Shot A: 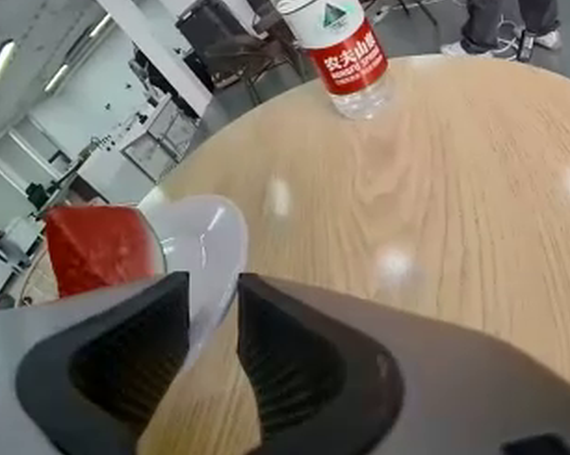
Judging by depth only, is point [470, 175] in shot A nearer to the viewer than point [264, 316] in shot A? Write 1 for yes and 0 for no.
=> 0
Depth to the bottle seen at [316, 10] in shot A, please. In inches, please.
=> 6.5
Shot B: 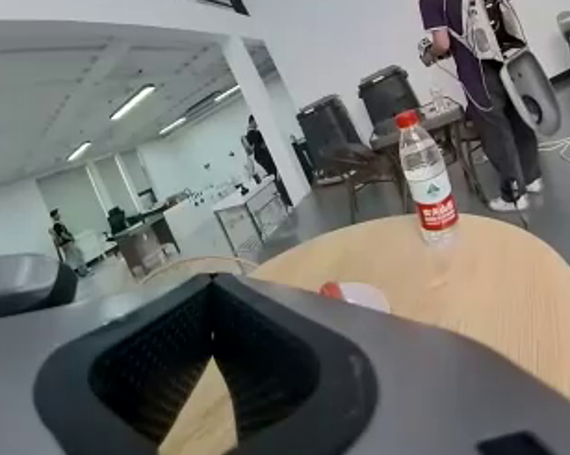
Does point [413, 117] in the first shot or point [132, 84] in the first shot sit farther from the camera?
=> point [132, 84] in the first shot
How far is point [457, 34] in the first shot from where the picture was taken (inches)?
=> 52.0
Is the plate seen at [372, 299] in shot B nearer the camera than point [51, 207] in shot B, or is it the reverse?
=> plate seen at [372, 299] in shot B
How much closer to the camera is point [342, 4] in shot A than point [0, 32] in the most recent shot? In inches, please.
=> 27.8
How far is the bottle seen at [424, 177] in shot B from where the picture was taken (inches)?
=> 15.9
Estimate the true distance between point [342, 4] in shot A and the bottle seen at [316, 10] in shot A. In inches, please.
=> 0.8
